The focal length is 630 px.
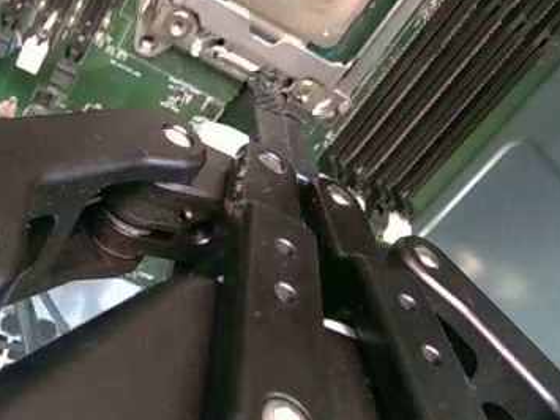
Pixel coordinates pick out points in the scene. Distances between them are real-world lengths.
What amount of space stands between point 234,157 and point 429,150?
0.377ft

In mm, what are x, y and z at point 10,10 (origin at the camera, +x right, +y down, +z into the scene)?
(-79, -58, 173)

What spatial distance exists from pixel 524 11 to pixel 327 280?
0.131 meters

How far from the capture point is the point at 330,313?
0.343 feet

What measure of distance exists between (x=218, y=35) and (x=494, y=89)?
93mm

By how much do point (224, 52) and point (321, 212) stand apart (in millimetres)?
89

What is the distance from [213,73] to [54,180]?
0.123m

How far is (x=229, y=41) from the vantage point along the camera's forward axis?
0.188m

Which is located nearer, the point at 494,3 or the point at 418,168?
the point at 494,3

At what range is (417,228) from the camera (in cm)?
24.0

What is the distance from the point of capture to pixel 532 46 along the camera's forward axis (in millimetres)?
202

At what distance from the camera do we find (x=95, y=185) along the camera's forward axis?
9.3cm

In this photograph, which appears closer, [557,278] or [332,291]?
[332,291]

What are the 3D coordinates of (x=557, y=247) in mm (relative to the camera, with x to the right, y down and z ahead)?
(78, 10, 184)

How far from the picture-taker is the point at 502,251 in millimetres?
201

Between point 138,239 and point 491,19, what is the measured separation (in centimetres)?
13.9

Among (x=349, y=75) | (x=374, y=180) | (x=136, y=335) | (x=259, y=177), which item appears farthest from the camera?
(x=374, y=180)

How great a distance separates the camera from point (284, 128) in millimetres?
144

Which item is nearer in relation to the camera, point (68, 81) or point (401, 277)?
point (401, 277)

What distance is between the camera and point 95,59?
194 millimetres

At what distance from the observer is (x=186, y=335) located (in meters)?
0.077

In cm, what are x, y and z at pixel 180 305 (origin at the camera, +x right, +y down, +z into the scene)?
(-1.3, 1.2, 8.1)

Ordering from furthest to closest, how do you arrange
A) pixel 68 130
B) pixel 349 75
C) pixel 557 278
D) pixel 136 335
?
1. pixel 349 75
2. pixel 557 278
3. pixel 68 130
4. pixel 136 335
